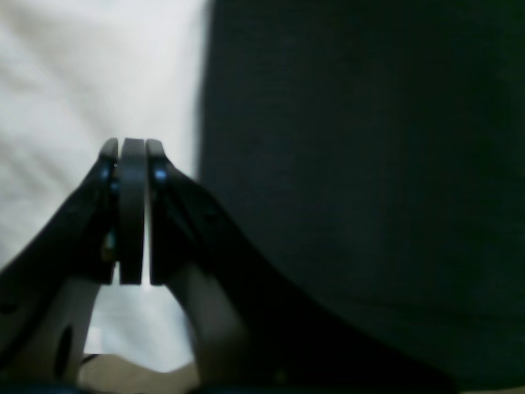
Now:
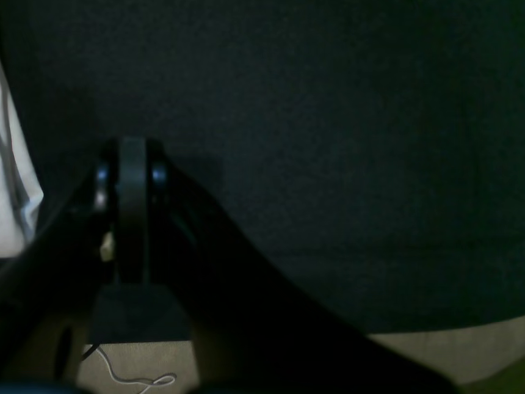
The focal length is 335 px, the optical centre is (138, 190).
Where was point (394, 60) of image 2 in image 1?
[516, 153]
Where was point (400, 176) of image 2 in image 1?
[494, 255]
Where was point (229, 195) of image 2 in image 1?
[337, 238]
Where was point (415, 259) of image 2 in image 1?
[487, 333]
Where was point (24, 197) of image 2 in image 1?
hidden
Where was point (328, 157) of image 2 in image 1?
[436, 224]
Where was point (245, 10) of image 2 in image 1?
[399, 81]
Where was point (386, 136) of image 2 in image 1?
[491, 217]
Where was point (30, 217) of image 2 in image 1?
hidden
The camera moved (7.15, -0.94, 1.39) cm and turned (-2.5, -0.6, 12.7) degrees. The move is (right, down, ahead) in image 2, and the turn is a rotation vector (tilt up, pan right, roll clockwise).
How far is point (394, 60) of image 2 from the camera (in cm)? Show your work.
Same point in image 1: (516, 153)
Lens distortion: too large to triangulate
Depth ≈ 15.4 cm
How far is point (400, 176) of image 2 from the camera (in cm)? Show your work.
Same point in image 1: (494, 255)
Lens distortion: too large to triangulate
Depth ≈ 16.9 cm
